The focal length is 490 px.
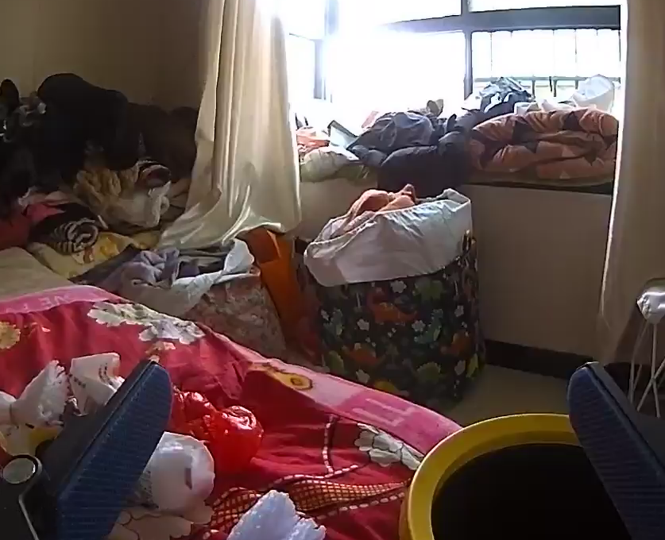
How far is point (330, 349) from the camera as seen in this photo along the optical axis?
5.119 feet

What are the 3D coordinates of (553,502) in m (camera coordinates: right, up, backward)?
(0.198, -0.221, -0.383)

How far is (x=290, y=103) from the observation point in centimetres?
195.8

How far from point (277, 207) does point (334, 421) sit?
161.0cm

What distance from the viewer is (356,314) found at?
1.425 meters

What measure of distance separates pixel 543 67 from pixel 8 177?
2374mm

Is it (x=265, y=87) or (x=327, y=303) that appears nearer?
(x=327, y=303)

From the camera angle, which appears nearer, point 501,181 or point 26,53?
point 501,181

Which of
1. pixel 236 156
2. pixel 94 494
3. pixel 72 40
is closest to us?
pixel 94 494

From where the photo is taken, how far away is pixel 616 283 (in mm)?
1207

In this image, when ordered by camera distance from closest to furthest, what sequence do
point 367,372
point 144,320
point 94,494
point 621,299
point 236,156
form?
point 94,494 → point 144,320 → point 621,299 → point 367,372 → point 236,156

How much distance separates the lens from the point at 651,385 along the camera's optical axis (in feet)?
3.515

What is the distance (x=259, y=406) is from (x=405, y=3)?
2.528 meters

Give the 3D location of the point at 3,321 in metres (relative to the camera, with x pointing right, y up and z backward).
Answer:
(-0.553, -0.096, -0.681)

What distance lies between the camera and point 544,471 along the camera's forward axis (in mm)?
386

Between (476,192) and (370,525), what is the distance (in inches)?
55.68

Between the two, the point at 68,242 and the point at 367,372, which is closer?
the point at 367,372

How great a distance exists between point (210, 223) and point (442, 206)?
3.132ft

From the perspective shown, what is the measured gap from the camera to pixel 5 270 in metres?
1.205

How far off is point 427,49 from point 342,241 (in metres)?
1.510

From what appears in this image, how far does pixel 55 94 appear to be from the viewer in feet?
5.614

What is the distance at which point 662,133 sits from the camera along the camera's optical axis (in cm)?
107.0

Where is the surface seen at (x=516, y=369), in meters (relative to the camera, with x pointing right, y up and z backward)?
(0.647, -0.365, -1.633)
